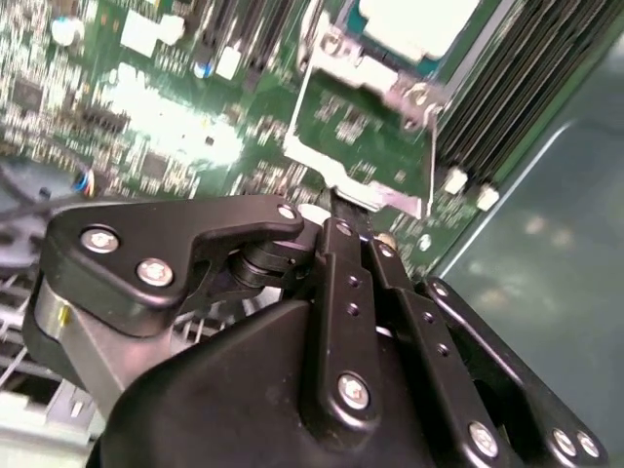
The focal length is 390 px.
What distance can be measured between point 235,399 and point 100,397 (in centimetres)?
2.5

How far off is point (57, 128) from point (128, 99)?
3.6 centimetres

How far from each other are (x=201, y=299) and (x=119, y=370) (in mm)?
36

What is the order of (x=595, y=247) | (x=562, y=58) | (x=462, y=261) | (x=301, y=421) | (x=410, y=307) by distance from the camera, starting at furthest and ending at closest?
(x=462, y=261)
(x=562, y=58)
(x=595, y=247)
(x=410, y=307)
(x=301, y=421)

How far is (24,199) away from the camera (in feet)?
0.598

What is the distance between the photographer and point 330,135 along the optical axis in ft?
0.606

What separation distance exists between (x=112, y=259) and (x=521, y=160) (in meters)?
0.195

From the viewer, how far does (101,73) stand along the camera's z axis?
0.164 metres

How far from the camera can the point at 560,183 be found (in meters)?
0.173

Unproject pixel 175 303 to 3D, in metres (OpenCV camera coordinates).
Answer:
(-0.024, 0.013, 0.070)

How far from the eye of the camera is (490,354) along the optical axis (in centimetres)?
10.0

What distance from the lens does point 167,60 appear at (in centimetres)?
16.4

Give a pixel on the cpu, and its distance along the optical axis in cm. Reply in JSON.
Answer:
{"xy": [414, 21], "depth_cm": 15.6}

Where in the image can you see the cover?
[390,202]

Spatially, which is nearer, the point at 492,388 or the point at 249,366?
the point at 249,366

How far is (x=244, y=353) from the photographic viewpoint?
6.8cm

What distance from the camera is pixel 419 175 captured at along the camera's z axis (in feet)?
0.650

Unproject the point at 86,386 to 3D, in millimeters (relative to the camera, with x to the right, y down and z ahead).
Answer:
(-40, 28, 69)

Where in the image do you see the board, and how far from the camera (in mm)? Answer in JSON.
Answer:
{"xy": [147, 117], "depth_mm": 175}
